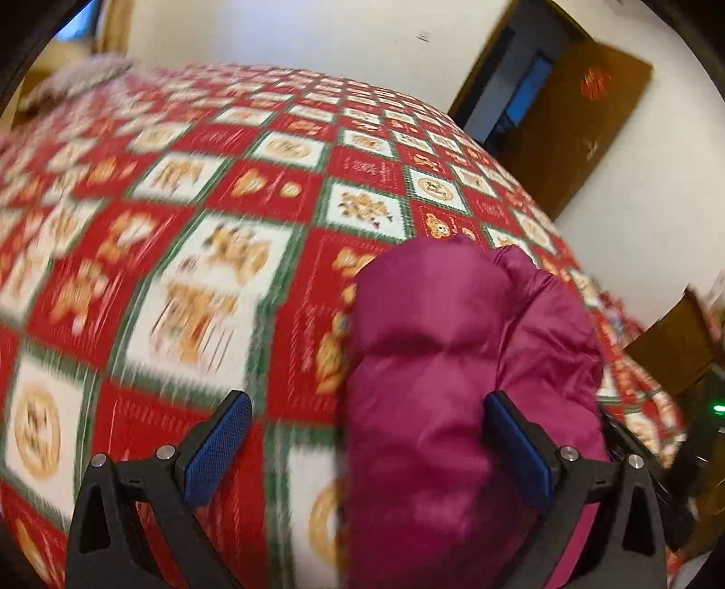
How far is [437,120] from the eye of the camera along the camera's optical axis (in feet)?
2.221

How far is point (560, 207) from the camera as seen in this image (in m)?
1.863

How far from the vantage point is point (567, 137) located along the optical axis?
1603 millimetres

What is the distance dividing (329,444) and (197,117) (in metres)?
0.493

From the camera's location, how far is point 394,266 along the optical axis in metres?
0.138

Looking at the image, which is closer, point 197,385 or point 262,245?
point 197,385

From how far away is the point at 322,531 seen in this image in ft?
0.322

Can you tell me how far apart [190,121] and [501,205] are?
0.518 meters

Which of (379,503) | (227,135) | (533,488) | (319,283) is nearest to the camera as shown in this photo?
(533,488)

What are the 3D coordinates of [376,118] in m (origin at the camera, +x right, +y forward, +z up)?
(0.023, 0.489, 0.410)

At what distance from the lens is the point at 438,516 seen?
0.076 m

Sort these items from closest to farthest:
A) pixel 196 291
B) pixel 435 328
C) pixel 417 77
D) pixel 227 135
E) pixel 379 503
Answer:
pixel 379 503
pixel 435 328
pixel 196 291
pixel 227 135
pixel 417 77

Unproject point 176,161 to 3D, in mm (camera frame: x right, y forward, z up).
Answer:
(-212, 225, 169)

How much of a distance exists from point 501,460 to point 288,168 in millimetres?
300

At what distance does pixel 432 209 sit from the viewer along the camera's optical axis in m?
0.296

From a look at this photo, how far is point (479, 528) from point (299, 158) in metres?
0.347

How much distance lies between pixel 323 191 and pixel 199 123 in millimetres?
272

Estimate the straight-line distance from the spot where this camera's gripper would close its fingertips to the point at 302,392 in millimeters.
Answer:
34

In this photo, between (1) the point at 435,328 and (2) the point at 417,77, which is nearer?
(1) the point at 435,328

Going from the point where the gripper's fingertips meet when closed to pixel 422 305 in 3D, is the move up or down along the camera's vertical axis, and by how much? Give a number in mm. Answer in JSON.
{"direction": "up", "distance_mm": 38}

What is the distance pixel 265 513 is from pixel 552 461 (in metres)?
0.116

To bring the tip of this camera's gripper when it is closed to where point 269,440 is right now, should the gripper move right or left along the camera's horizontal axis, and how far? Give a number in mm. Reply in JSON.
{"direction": "left", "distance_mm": 45}

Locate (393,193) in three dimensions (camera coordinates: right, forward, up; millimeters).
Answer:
(30, 286, 130)

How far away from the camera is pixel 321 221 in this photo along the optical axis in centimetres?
22.2

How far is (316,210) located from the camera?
22.9 cm

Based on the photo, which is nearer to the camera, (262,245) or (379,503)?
(379,503)

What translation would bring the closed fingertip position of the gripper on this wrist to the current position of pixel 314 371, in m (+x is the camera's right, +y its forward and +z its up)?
(-0.027, 0.016, 0.003)
